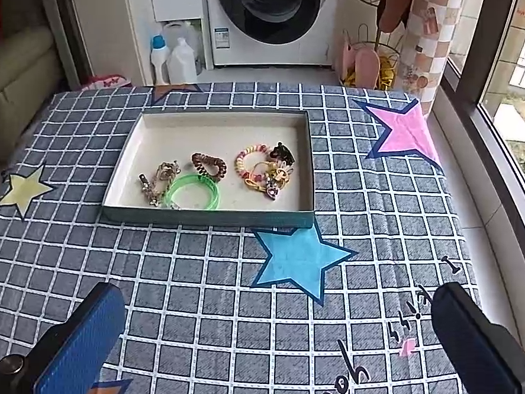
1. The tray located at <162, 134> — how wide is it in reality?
about 30.6 cm
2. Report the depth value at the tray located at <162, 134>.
about 60.9 cm
